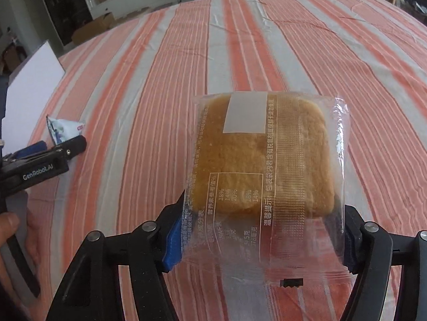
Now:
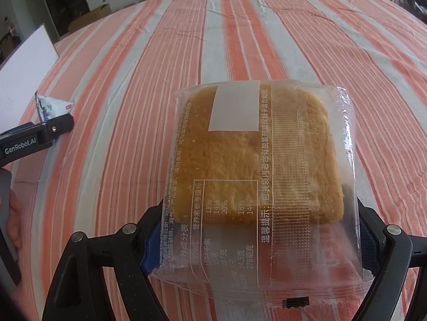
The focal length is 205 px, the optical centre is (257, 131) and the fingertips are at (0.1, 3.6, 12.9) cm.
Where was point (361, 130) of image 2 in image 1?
[360, 147]
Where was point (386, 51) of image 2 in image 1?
[387, 62]
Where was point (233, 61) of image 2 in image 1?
[237, 82]
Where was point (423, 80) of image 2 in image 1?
[424, 91]
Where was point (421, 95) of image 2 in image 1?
[421, 107]
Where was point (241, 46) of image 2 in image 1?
[245, 65]
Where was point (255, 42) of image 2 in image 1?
[259, 59]
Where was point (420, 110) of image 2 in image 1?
[420, 123]
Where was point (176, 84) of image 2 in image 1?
[184, 104]
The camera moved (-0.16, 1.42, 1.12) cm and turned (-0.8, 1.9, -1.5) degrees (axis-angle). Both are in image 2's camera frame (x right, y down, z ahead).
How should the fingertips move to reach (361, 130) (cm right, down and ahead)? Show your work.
Same point in image 1: (360, 147)
Lens distortion: too large to triangulate
Depth: about 14.4 cm
Right of the camera: about 8.0 cm
Down from the camera: about 0.0 cm
From the fingertips = (right, down, depth) - fingertips = (8.0, 0.0, 14.4) - (0.1, 3.6, 12.9) = (7.9, -3.6, 1.5) cm
Would the fingertips close on that exact spot? no
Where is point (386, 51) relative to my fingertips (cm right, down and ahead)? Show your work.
Same point in image 1: (387, 62)
Lens distortion: too large to triangulate
Depth: about 21.9 cm
Right of the camera: about 17.1 cm
Down from the camera: about -10.6 cm
From the fingertips = (right, down, depth) - fingertips = (17.1, -10.6, 21.9) - (0.1, 3.6, 12.9) = (17.0, -14.2, 9.0) cm
Would the fingertips close on that exact spot? no
